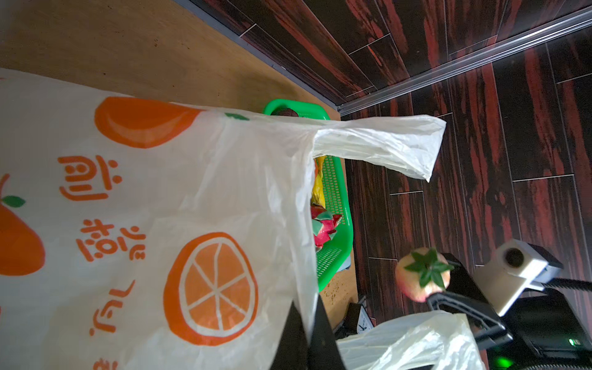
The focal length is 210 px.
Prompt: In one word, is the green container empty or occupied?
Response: Occupied

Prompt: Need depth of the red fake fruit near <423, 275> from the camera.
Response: 0.235 m.

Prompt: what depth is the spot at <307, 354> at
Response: 0.062 m.

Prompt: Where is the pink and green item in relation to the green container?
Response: Inside the green container

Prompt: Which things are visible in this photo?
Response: The photo shows a white plastic bag with orange fruit prints, a green basket with colourful items, a round reddish fruit with green leaves, a black and white robotic device, a wooden surface and dark wood-patterned flooring.

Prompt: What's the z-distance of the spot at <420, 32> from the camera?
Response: 0.509 m.

